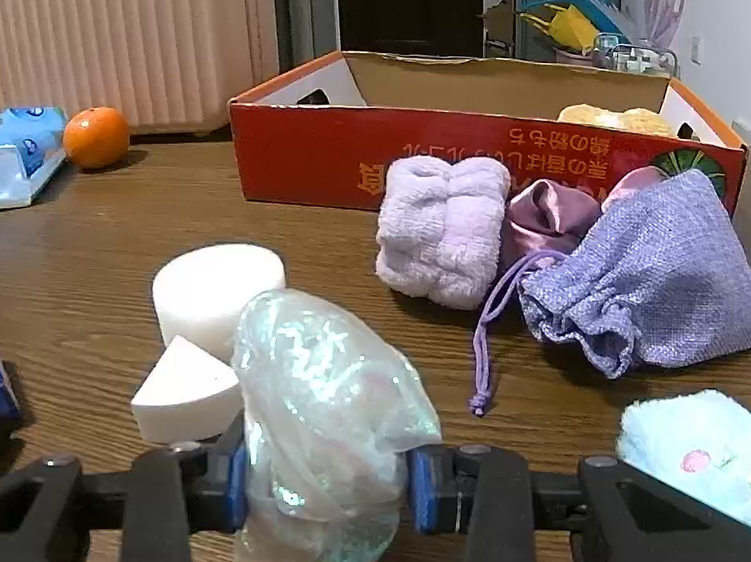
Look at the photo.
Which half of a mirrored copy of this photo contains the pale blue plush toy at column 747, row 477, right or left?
left
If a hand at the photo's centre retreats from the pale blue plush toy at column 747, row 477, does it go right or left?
left
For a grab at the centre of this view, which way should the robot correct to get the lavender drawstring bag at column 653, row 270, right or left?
right
